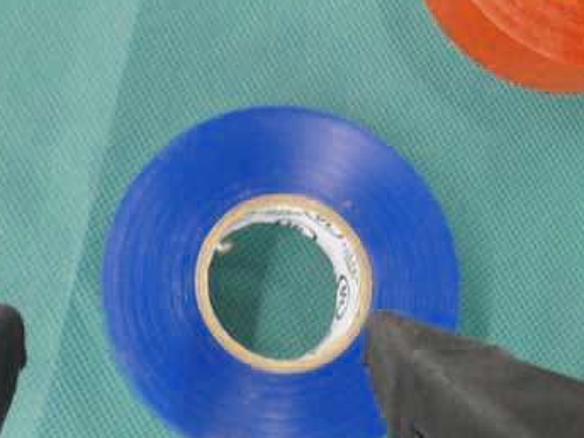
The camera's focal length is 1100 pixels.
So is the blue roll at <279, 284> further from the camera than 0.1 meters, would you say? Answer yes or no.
Yes.
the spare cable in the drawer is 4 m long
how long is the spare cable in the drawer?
4 m
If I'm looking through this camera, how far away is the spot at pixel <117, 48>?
0.248 meters or so.
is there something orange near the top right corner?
yes, there is
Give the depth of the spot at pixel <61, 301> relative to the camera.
Somewhere near 0.234 meters.
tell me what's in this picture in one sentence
a roll of blue tape lies on a teal textured fabric surface, with dark gripper fingers at the edges and part of an orange round object in the top right corner.
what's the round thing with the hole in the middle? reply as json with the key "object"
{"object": "roll of tape"}
